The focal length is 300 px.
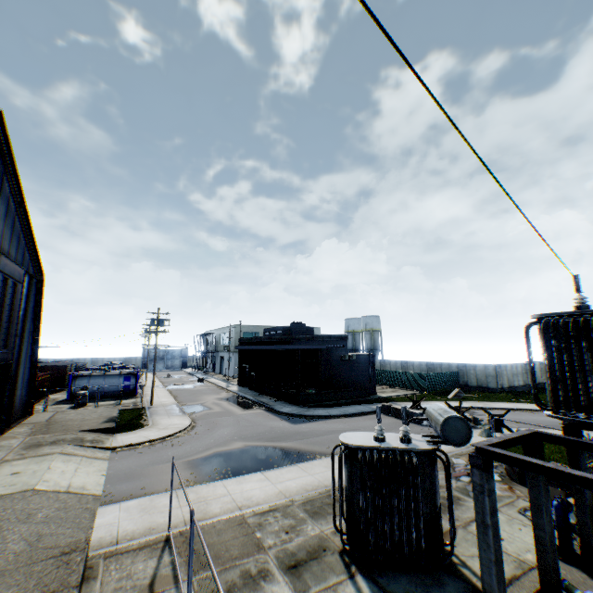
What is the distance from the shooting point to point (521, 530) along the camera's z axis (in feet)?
30.6

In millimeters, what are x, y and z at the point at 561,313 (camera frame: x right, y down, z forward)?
(7151, 463, 8016)

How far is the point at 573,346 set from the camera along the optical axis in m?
7.43

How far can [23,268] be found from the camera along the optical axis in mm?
19609

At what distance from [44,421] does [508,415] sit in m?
37.0

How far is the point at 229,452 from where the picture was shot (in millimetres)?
16984

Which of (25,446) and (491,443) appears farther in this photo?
(25,446)

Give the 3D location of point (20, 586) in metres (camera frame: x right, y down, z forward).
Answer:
(-6.17, 6.48, 6.63)

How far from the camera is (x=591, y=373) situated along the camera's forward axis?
7109mm

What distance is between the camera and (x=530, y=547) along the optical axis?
8555mm

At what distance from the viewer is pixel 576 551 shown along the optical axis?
8.35 meters

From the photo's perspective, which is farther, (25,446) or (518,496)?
(25,446)

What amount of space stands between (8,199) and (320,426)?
80.7ft

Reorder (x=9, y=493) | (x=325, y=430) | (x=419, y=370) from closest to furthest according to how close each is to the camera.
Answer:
(x=9, y=493)
(x=325, y=430)
(x=419, y=370)

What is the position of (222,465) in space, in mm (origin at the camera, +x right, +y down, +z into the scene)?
(-3756, 8622, 15117)

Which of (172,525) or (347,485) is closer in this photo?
(347,485)

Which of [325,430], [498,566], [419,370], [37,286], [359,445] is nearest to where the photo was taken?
[498,566]

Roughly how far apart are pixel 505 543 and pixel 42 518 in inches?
566

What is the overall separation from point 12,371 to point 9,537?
15785mm

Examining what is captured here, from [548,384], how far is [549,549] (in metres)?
3.89

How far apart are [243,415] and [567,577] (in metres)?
22.3

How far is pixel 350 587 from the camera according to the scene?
7152 mm

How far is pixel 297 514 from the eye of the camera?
10289 millimetres
